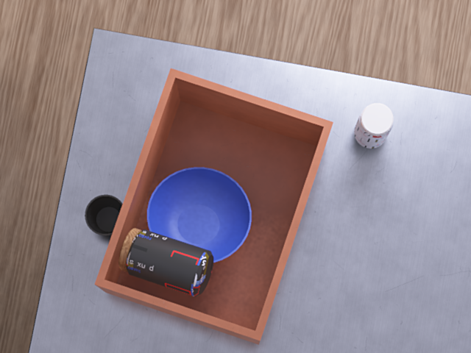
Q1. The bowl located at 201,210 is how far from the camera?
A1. 2.78 metres or so.

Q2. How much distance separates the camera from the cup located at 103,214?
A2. The camera is 2.84 metres from the cup located at 103,214.

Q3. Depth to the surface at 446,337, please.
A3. Somewhere near 2.81 metres.

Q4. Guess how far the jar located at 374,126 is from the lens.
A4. The camera is 2.72 metres from the jar located at 374,126.

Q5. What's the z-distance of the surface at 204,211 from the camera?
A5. About 2.78 metres from the camera.

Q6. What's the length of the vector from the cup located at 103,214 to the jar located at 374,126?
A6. Approximately 0.53 metres.

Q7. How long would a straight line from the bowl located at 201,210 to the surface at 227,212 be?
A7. Around 0.05 metres.

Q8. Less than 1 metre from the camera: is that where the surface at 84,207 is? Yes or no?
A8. No

